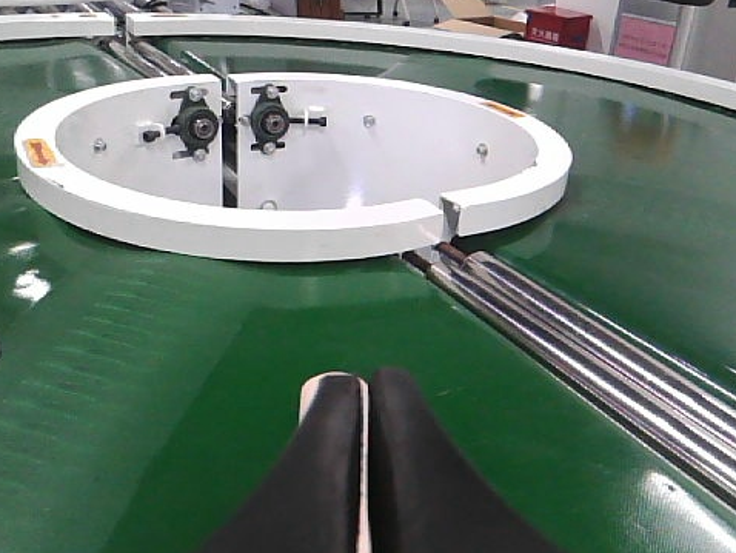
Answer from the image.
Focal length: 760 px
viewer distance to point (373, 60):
153.9 cm.
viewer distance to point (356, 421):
10.0 cm.
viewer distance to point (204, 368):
52.4 cm.
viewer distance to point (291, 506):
8.1 cm.
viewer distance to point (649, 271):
72.4 cm.
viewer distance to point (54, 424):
46.4 cm.
